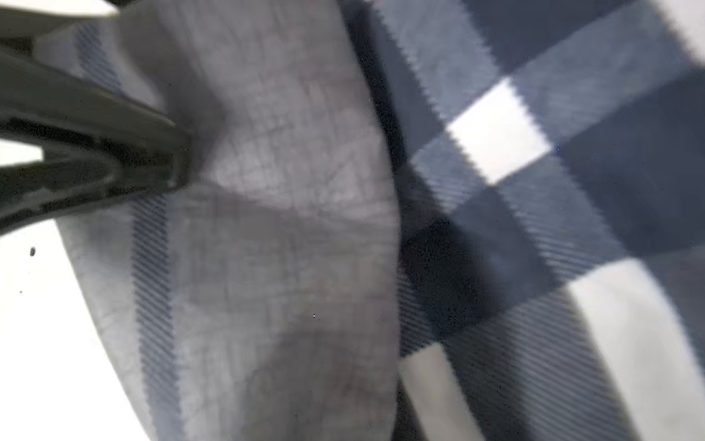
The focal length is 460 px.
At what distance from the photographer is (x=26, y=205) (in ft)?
0.272

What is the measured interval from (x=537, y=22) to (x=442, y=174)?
30 millimetres

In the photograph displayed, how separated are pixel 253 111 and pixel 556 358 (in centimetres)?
7.8

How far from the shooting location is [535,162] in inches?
3.73

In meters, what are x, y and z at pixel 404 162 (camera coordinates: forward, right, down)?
(0.108, 0.011, -0.012)

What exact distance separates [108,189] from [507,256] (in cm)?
8.3

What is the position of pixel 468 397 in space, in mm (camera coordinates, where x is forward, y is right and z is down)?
(109, 26, 39)

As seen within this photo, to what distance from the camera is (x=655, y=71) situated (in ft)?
0.283

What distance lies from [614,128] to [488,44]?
27mm

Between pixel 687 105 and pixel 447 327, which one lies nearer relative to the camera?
pixel 687 105

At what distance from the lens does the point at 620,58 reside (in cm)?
8.8

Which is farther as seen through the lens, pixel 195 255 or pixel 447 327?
pixel 447 327

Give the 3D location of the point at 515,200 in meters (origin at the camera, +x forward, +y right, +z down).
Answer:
(0.098, 0.031, -0.003)

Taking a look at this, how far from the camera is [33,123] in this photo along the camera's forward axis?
7.5cm

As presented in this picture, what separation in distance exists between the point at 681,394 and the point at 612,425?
0.013 meters

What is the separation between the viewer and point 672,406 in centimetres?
9.0

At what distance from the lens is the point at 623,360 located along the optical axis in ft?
0.305

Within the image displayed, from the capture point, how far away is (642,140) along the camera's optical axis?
8.7 cm

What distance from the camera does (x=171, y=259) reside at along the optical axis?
0.089 meters

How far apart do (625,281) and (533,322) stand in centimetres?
1.7
